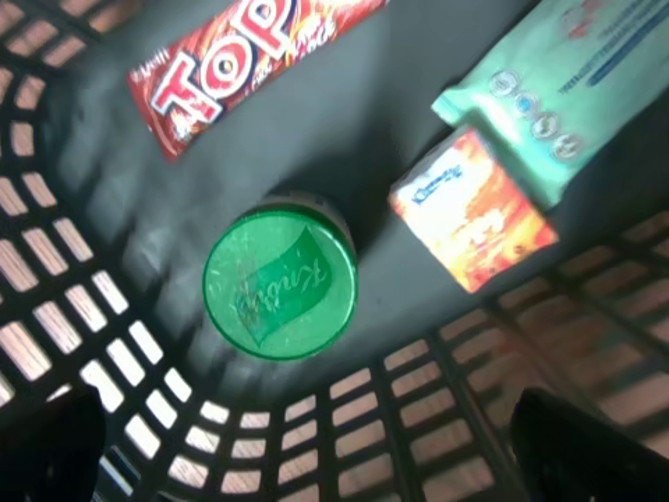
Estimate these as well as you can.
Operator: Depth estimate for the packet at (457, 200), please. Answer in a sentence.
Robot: The packet at (457, 200) sits 22.7 centimeters from the camera.
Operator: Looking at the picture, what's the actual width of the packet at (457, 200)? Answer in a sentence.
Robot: Measured across, the packet at (457, 200) comes to 5.2 centimeters.
